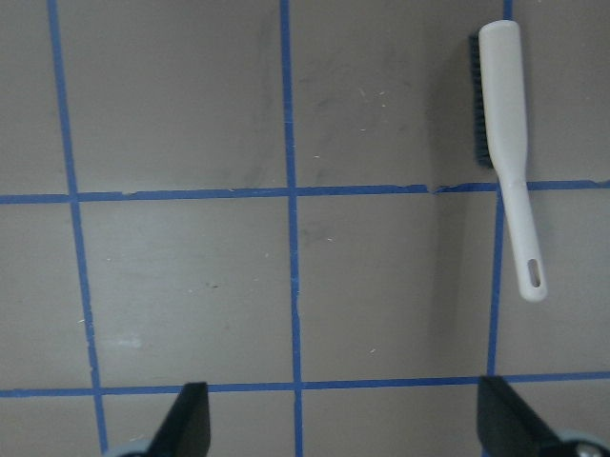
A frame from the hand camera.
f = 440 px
Nearer to camera: the spot at pixel [550, 380], or the spot at pixel [444, 60]? -> The spot at pixel [444, 60]
Does the spot at pixel [496, 367] lie beyond 37 cm of the camera? (yes/no) -> Yes
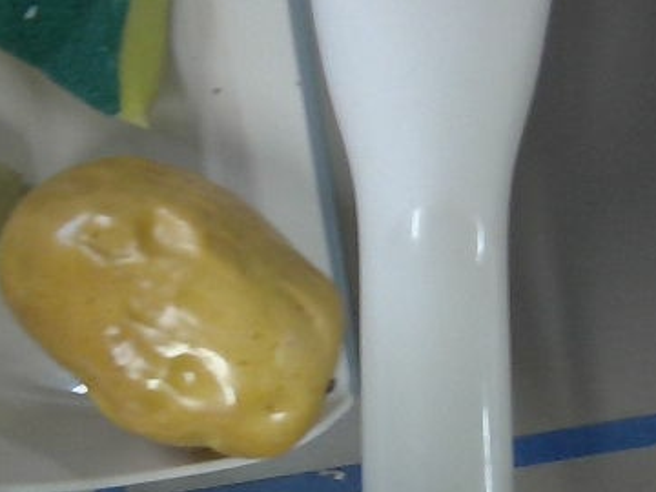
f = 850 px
Nearer to camera: the spot at pixel [585, 425], or the spot at pixel [525, 97]? -> The spot at pixel [525, 97]
Does the spot at pixel [266, 343] lie beyond 10 cm of the camera? (yes/no) -> Yes
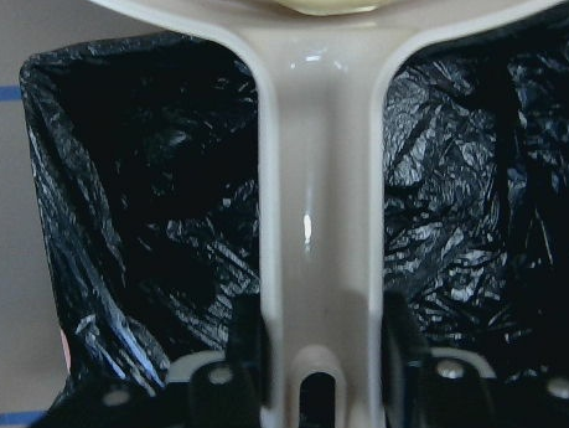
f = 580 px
Nearer to camera: the spot at pixel [324, 129], or the spot at pixel [427, 312]? -> The spot at pixel [324, 129]
Does the spot at pixel [445, 210] lie beyond 50 cm of the camera? (yes/no) -> No
